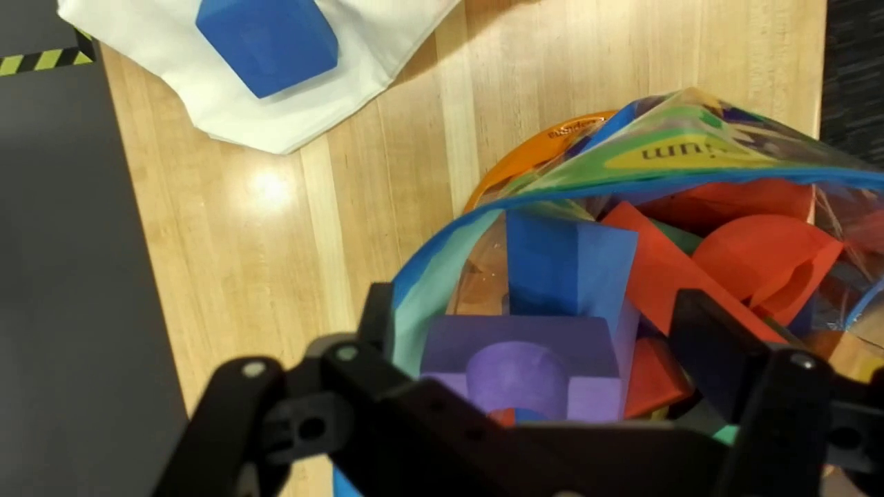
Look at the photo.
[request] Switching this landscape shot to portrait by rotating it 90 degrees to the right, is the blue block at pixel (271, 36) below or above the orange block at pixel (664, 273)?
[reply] Above.
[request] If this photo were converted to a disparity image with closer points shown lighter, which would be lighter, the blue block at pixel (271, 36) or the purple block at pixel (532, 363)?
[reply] The purple block.
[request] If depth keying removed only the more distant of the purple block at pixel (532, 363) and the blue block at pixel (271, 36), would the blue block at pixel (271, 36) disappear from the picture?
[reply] Yes.
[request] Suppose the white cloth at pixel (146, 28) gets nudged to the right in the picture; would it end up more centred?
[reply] Yes.
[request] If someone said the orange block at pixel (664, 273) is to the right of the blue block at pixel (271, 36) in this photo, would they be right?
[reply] Yes.
